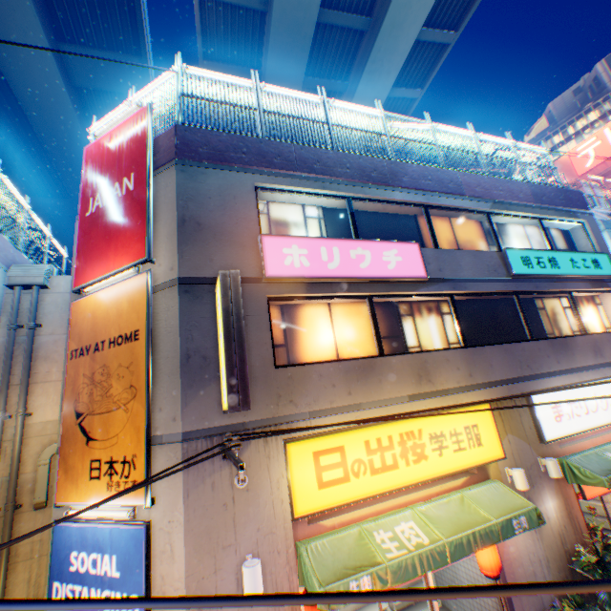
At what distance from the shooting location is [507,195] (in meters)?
11.2

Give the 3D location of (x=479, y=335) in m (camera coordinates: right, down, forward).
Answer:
(5.40, 0.93, 9.47)

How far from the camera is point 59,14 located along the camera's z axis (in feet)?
49.7

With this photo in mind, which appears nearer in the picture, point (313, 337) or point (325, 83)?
point (313, 337)

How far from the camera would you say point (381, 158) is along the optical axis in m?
9.52

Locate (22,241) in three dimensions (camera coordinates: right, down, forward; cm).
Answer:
(-1105, -251, 1192)

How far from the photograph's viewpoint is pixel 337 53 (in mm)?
17656

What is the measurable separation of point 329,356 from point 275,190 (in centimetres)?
450

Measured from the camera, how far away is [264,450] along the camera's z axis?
5.80 meters

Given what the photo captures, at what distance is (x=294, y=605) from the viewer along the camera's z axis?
5188mm

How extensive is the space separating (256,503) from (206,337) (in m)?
3.17

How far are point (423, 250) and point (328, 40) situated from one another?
15.5 metres

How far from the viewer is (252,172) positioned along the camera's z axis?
7.77m

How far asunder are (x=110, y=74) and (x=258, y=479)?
23310 millimetres

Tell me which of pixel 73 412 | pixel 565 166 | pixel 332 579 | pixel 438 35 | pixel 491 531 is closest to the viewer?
pixel 332 579

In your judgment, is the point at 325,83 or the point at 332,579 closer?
the point at 332,579

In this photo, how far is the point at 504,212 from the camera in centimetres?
1094

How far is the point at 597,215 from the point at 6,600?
3106cm

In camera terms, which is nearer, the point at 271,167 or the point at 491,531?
the point at 491,531

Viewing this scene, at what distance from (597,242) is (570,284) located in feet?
11.2

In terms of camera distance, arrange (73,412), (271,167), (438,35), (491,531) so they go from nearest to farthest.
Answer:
(491,531)
(73,412)
(271,167)
(438,35)

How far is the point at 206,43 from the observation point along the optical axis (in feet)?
54.0

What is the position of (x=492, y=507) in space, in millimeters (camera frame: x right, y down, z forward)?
(4026, 4355, 6590)
